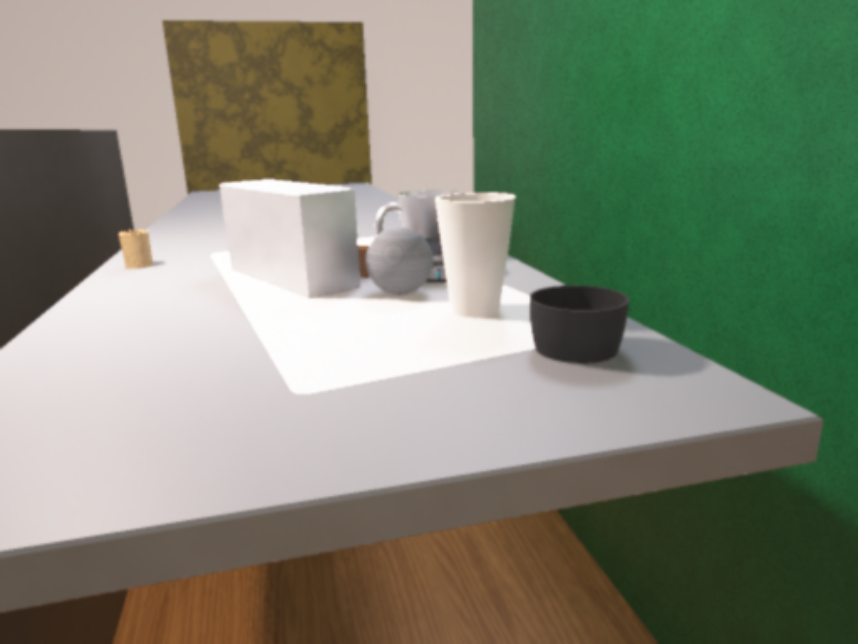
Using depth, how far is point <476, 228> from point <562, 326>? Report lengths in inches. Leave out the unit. 4.9
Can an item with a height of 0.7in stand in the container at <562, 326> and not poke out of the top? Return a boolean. True
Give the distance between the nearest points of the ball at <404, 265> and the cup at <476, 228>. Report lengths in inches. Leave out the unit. 1.5
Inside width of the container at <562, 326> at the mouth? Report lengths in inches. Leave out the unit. 2.6
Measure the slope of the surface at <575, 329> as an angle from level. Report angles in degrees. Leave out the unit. 86
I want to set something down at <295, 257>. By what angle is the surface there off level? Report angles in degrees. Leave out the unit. 90
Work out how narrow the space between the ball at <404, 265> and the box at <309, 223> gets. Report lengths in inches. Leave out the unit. 0.7
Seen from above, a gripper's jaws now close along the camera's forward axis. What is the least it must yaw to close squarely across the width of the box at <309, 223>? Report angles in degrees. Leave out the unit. 49
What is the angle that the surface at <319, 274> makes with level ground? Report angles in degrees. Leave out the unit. 90
